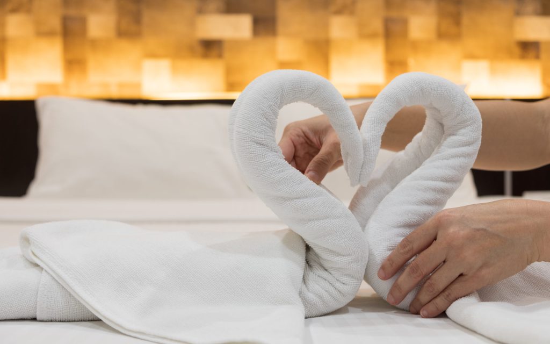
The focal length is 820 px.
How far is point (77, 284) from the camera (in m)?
0.87
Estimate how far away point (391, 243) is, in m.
0.95
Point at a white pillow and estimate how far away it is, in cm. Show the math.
Position in the image: (134, 151)
Edges: (38, 146), (231, 156)
Span in the image = √((231 − 38)² + (156 − 146)²) = 193 px
Actual span ≈ 46.0 cm
Depth = focal length × actual span / span in the image = 820 × 46.0 / 193 = 195.4 cm
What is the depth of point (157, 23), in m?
2.51
